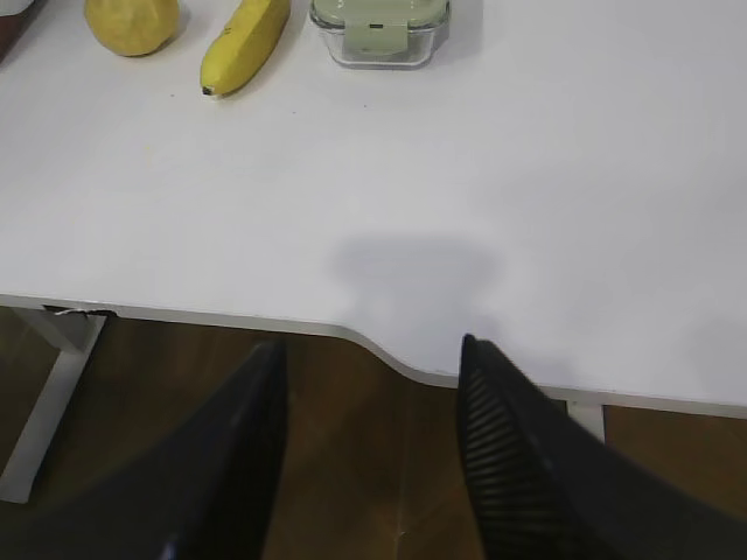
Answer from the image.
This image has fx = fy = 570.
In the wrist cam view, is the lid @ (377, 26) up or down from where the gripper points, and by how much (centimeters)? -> 5.4 up
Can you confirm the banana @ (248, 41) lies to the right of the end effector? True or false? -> False.
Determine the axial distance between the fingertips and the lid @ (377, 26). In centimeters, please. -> 35.2
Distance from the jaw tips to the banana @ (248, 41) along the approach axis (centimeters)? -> 38.3
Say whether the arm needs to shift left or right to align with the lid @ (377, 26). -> right
